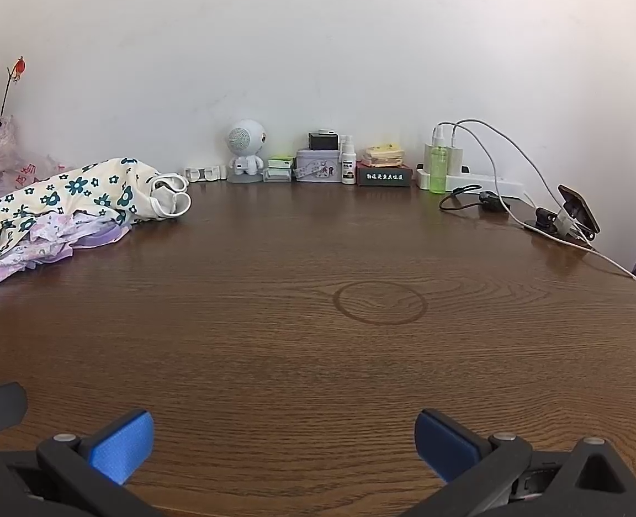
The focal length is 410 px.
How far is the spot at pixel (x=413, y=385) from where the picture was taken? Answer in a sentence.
From the lens, the spot at pixel (x=413, y=385) is about 0.24 m away.
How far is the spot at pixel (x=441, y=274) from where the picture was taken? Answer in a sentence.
From the lens, the spot at pixel (x=441, y=274) is about 0.40 m away.
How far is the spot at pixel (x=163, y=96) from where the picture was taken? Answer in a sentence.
From the lens, the spot at pixel (x=163, y=96) is about 0.84 m away.
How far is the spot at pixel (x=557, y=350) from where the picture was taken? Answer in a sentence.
From the lens, the spot at pixel (x=557, y=350) is about 0.27 m away.
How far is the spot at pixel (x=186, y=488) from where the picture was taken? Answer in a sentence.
From the lens, the spot at pixel (x=186, y=488) is about 0.16 m away.
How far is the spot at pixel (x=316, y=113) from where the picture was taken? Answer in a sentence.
From the lens, the spot at pixel (x=316, y=113) is about 0.85 m away.
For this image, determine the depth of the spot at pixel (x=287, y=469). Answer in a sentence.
The image puts the spot at pixel (x=287, y=469) at a depth of 0.18 m.
